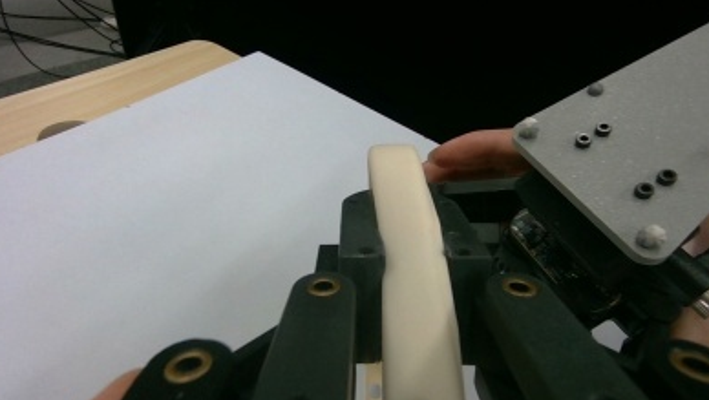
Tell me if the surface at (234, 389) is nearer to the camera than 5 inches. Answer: Yes
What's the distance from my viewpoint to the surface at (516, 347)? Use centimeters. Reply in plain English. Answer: The camera is separated from the surface at (516, 347) by 6 centimeters.
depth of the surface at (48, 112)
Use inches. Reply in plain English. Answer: From where the picture was taken, the surface at (48, 112) is about 15 inches away.
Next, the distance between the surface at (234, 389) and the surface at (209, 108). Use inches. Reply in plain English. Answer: Straight-line distance, the surface at (234, 389) to the surface at (209, 108): 16 inches.
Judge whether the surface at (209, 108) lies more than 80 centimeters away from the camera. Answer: No
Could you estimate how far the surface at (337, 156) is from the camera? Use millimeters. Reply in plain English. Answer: The camera sees the surface at (337, 156) at a depth of 407 millimeters.
